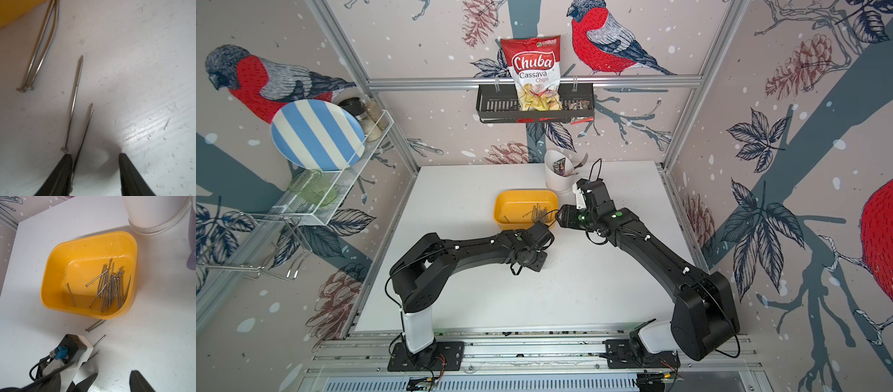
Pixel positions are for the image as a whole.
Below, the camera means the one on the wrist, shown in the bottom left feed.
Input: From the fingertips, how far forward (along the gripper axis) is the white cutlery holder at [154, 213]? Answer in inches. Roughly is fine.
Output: The white cutlery holder at [154, 213]: 8 in.
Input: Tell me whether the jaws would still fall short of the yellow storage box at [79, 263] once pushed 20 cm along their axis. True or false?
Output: true
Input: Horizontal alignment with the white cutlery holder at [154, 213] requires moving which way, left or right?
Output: I'm going with right.
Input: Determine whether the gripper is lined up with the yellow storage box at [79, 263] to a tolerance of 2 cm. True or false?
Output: false
